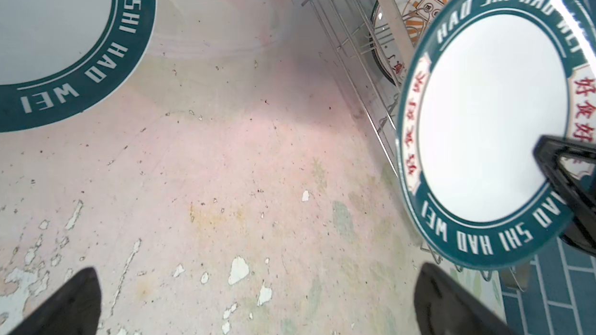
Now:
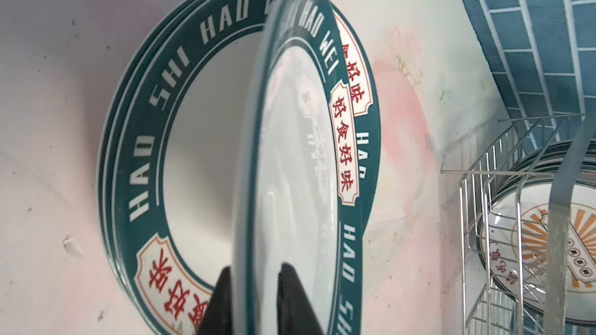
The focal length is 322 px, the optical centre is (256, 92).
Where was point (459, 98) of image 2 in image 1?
out of view
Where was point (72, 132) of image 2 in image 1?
out of view
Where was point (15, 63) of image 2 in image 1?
out of view
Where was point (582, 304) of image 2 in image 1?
hidden
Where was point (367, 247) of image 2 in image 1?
[215, 72]
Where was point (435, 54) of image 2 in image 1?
out of view
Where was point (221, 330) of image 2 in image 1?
on the gripper
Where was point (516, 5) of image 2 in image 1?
out of view
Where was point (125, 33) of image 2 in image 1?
out of view
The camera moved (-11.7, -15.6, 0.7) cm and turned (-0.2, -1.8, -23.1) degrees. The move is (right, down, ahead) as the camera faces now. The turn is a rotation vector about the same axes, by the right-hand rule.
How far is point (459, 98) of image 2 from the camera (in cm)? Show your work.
Match in image 1: out of view, so can't triangulate
Estimated depth ~ 41.0 cm
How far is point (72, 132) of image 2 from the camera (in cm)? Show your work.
Match in image 1: out of view, so can't triangulate
Estimated depth ~ 13.2 cm
